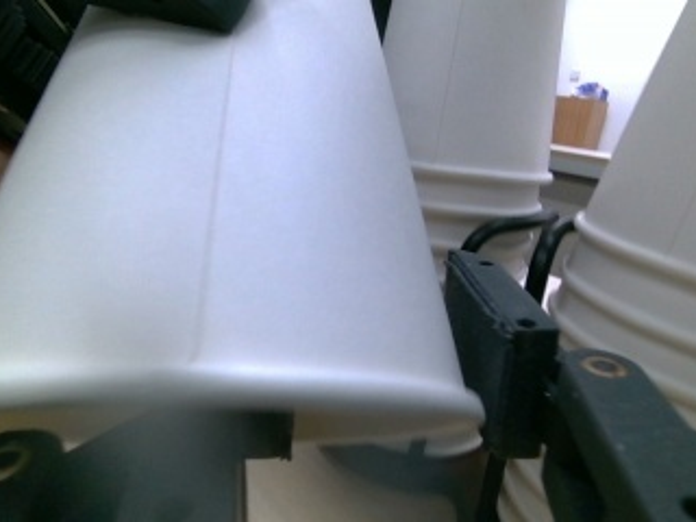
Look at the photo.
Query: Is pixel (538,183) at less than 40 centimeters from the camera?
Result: yes
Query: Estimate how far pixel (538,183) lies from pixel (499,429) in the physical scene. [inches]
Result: about 5.3 inches
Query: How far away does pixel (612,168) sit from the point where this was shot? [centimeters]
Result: about 15.5 centimeters
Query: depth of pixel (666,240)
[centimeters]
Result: about 13.2 centimeters
